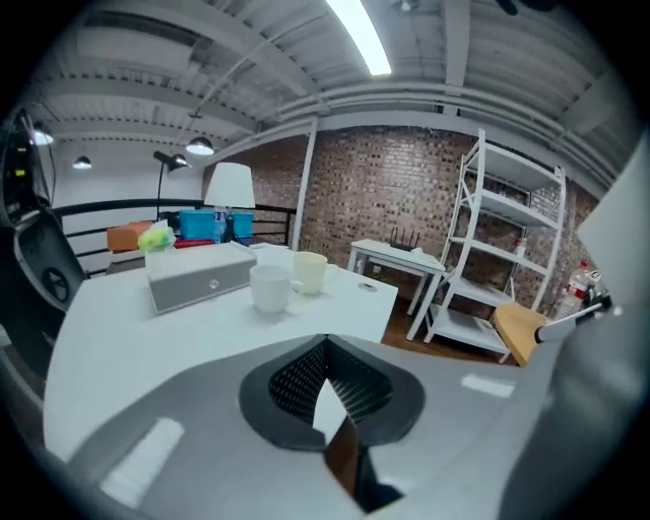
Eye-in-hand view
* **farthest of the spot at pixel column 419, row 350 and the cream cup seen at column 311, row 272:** The spot at pixel column 419, row 350
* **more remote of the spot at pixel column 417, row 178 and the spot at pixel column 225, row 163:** The spot at pixel column 417, row 178
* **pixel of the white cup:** column 270, row 287
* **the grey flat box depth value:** 0.25m
